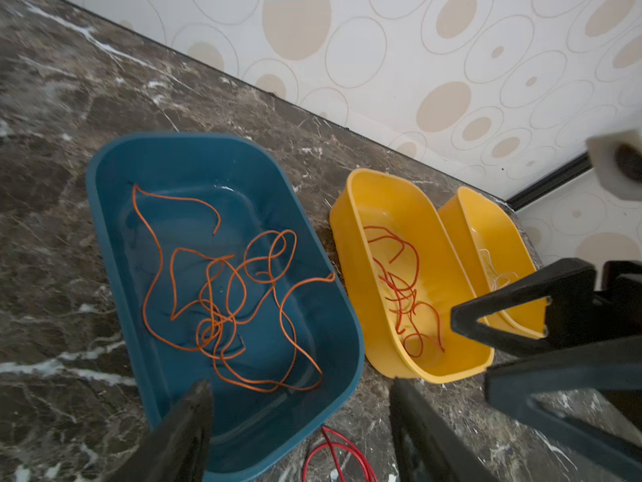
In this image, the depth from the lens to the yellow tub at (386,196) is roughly 414 mm.
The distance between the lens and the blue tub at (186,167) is 256 mm.
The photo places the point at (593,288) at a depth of 163 mm.
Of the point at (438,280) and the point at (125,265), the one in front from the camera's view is the point at (125,265).
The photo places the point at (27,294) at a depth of 177 mm.
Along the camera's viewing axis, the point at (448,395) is 345 mm out.
